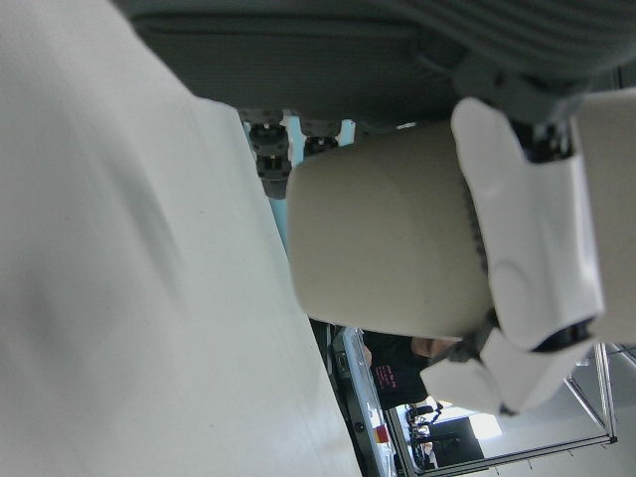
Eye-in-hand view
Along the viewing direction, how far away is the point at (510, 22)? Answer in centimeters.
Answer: about 6.1 centimeters
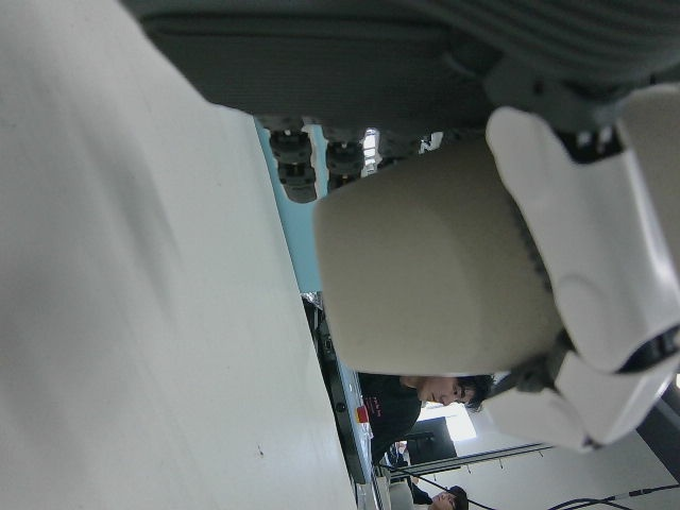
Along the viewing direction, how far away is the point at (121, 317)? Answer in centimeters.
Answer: about 21.1 centimeters
